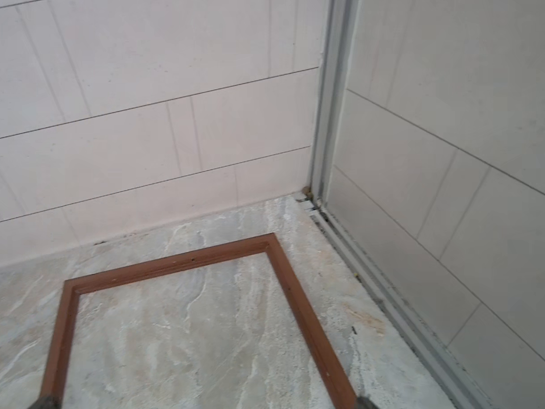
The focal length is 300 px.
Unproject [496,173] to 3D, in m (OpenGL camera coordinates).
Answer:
(0.178, 0.020, -0.300)

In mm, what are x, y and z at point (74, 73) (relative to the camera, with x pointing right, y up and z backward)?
(-266, 166, -376)

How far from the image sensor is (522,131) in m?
0.28

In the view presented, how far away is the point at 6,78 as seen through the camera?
13.56 inches

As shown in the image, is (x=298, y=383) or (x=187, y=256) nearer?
(x=298, y=383)

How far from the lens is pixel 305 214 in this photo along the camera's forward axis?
1.800 ft

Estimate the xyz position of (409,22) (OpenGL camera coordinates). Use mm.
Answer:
(129, 167, -362)

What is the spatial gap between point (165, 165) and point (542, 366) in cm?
48.7

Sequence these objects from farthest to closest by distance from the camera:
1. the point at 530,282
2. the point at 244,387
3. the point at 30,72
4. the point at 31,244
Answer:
1. the point at 31,244
2. the point at 30,72
3. the point at 244,387
4. the point at 530,282

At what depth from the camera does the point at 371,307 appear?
0.41 metres

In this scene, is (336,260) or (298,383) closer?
(298,383)

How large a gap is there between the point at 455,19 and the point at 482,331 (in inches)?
10.57

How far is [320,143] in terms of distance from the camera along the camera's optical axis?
561 mm

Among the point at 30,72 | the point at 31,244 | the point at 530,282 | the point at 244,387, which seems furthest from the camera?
the point at 31,244

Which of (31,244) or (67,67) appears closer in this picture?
(67,67)

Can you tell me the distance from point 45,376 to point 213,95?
42.5cm

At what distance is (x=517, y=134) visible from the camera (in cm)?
28.2

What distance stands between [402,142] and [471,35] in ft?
0.36

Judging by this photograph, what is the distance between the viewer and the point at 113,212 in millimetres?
491

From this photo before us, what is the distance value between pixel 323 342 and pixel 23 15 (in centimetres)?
50.6

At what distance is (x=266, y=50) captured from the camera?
1.538 feet

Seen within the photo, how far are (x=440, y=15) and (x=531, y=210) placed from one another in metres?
0.17

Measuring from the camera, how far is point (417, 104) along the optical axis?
0.37 meters
